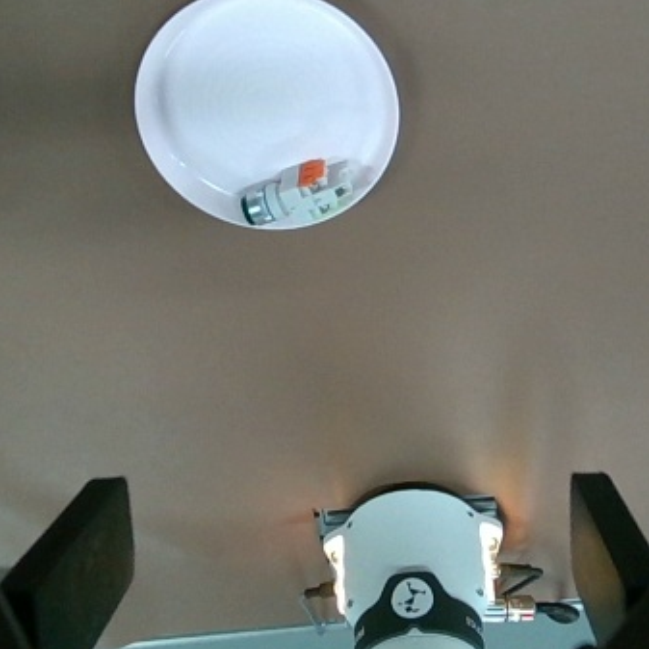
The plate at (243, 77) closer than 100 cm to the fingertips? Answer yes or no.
Yes.
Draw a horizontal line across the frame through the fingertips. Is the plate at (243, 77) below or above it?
Above.
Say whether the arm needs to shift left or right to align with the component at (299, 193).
left
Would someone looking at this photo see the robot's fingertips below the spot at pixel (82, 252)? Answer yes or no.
Yes.
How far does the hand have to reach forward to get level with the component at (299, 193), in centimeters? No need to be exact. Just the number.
38
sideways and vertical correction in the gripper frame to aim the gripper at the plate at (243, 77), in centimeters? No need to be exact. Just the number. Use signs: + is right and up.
[-10, 11]
